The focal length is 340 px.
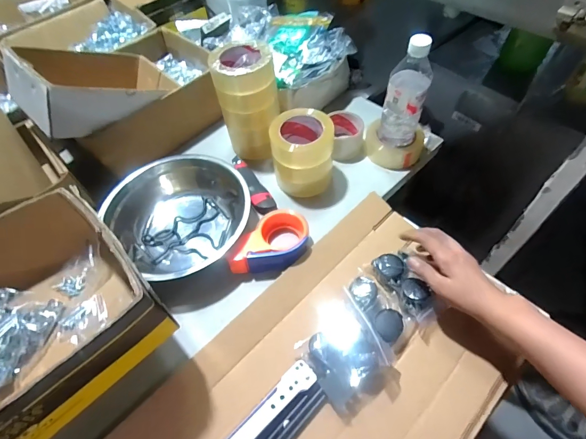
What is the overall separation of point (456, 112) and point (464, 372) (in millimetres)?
578

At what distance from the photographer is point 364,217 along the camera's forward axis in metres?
0.613

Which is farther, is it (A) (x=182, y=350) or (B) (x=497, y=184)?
(B) (x=497, y=184)

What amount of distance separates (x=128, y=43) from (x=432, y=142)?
0.724 metres

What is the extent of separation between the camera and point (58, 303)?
1.455ft

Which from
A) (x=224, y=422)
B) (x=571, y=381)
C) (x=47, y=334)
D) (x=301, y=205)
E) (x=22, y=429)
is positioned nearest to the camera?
(x=22, y=429)

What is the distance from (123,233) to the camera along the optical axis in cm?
60.6

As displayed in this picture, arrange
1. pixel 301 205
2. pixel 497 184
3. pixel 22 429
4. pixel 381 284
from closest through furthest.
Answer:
pixel 22 429 < pixel 381 284 < pixel 301 205 < pixel 497 184

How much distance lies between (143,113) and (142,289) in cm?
44.2

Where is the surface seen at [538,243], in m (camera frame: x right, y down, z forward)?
(0.902, 0.087, 1.254)

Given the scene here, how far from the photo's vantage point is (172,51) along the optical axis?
85.7 cm

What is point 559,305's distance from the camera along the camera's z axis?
4.078ft

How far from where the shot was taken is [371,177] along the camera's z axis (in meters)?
0.681

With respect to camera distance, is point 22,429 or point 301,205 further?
point 301,205

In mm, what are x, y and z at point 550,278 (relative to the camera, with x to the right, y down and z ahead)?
(948, 219, 1256)

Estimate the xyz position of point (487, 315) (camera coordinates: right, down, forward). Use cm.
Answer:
(24.2, 11.9, 42.4)

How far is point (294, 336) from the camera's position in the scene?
1.692 feet

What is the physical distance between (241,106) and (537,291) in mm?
1282

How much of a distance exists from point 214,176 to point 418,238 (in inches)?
13.68

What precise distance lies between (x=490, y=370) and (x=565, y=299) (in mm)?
1058

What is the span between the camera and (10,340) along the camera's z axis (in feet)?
1.313

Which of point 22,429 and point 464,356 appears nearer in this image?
point 22,429

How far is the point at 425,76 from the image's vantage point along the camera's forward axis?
1.899 feet
